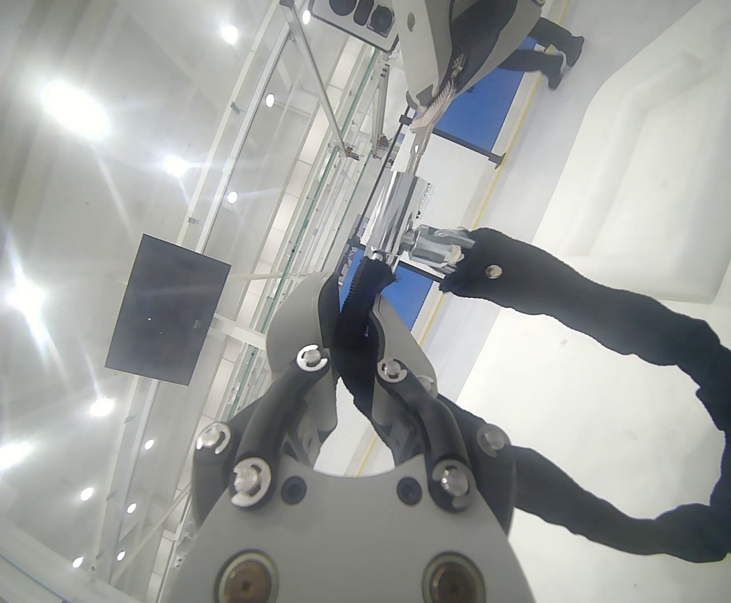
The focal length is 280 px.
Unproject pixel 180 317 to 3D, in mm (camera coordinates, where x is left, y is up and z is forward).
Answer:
(1966, -180, 3021)

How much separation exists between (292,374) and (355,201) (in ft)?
19.389

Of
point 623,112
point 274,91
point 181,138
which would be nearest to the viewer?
point 623,112

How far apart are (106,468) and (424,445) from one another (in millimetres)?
5966

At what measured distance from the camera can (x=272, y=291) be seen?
5.056m

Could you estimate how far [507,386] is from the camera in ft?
1.300

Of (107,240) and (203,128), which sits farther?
(203,128)

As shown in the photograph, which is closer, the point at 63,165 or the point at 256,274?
the point at 63,165

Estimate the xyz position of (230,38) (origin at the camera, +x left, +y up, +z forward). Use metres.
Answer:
(1.693, 3.586, 3.454)

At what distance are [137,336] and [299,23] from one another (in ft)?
13.904

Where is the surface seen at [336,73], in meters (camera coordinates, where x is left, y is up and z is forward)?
(0.341, 4.239, 4.903)

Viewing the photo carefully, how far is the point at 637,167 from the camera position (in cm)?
29.0

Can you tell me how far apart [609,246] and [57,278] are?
4618mm

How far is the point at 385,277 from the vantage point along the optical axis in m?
0.114

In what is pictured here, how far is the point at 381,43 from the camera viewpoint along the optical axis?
0.190 m

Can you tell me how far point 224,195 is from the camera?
396.3cm

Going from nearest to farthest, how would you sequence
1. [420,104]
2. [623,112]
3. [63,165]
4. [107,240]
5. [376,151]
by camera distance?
[420,104], [623,112], [63,165], [107,240], [376,151]

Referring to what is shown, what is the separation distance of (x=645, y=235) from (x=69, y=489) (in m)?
6.099

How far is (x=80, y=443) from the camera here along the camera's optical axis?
138.33 inches

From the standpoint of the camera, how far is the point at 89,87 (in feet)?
8.762

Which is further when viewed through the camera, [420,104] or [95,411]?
[95,411]

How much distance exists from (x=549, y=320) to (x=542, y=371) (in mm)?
75

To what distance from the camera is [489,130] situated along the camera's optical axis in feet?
9.586
